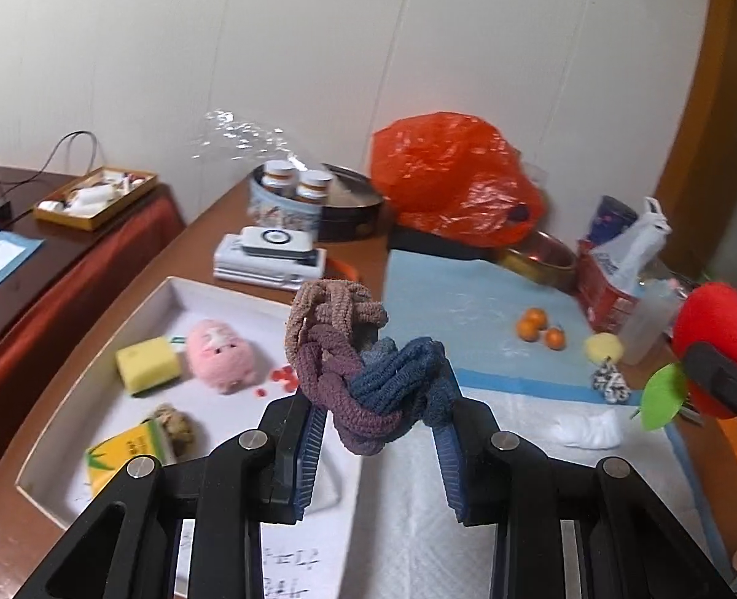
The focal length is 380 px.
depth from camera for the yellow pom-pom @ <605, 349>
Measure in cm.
about 51.1 cm
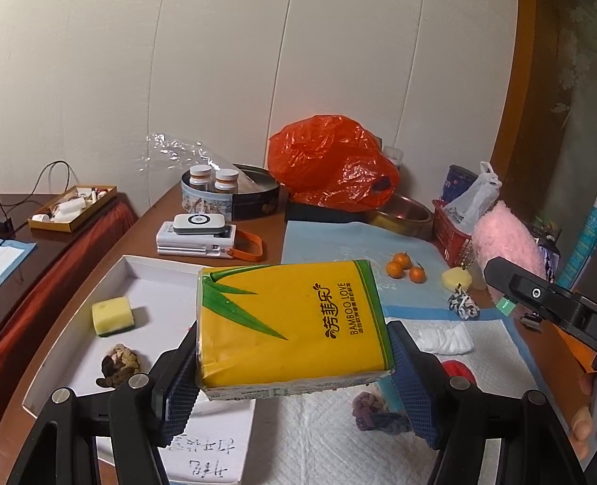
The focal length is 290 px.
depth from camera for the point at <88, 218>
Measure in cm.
about 70.2 cm
